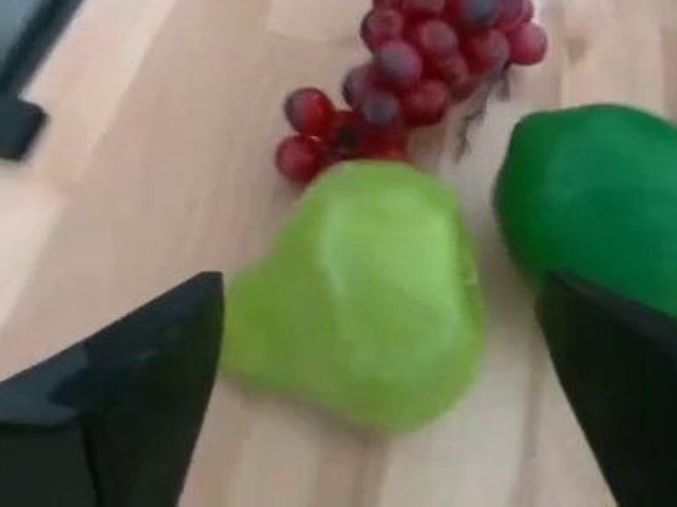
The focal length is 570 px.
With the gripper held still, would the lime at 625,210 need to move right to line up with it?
No
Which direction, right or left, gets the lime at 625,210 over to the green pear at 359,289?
Left
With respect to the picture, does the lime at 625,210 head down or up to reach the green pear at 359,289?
Down
